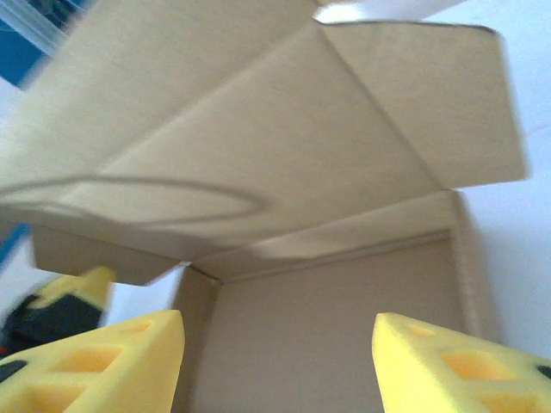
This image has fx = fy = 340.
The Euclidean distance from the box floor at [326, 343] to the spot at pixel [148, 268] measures 191 mm.
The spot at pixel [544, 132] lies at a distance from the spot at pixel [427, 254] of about 126 mm.
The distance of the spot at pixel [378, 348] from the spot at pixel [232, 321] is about 283 mm.
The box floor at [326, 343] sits 271 mm from the camera.
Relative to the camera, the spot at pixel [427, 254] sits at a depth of 258 mm.
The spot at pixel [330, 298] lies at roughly 293 mm from the camera.
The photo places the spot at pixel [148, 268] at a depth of 344 mm.
